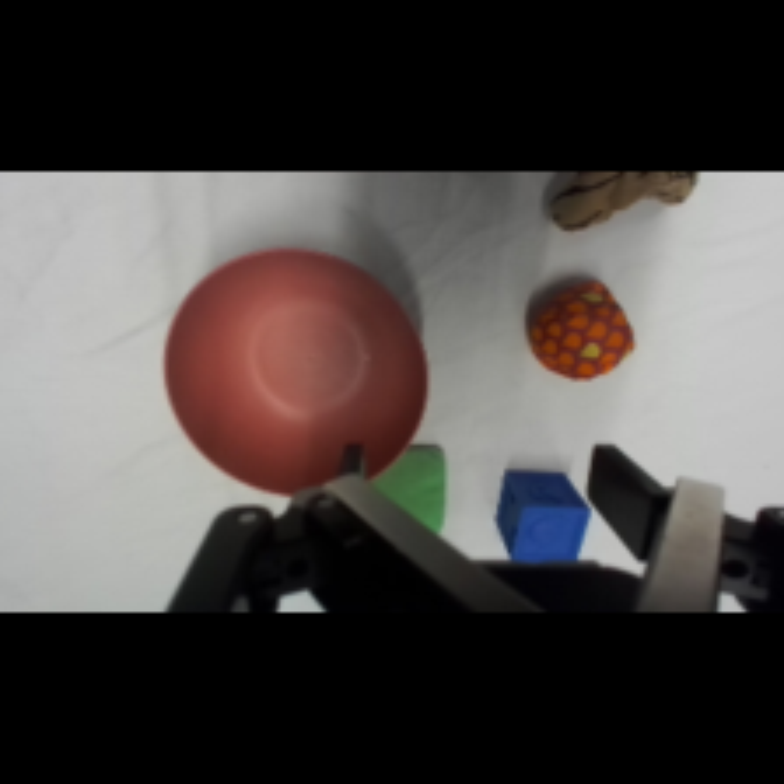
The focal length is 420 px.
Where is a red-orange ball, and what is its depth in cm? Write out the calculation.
Pixel: (582, 330)
Edges: (560, 287), (595, 375)
Span in pixels = sqrt((595 - 560)**2 + (375 - 287)**2) = 95 px
True span ~ 6.7 cm
Depth = focal length * true span / span in pixels = 420 * 6.7 / 95 = 29.6 cm
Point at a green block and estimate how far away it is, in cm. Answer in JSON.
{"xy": [418, 484], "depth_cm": 34.7}
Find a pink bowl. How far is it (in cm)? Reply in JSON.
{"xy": [295, 369], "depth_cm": 33.8}
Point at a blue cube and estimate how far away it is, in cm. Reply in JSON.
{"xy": [540, 516], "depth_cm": 33.3}
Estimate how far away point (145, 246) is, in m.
0.304
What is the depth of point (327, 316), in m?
0.324
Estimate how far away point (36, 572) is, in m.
0.402
